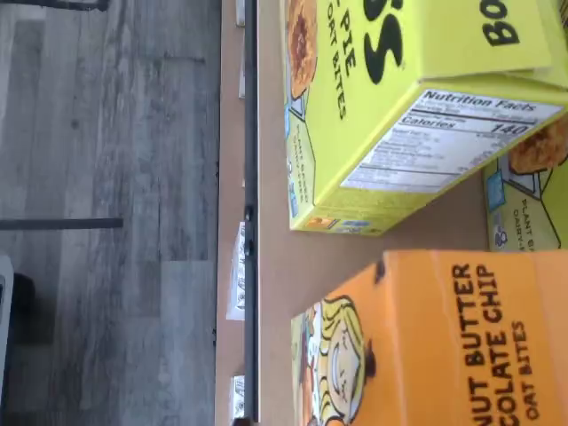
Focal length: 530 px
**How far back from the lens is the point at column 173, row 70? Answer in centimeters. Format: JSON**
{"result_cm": 107.6}

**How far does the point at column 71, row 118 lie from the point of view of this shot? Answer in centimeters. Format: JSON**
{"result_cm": 101.8}

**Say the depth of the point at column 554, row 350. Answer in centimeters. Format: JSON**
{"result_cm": 11.9}

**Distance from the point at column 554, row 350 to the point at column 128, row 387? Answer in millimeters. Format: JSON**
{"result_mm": 879}

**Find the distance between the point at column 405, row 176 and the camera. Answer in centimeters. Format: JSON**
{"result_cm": 19.6}

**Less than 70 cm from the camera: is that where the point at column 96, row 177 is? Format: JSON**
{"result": false}

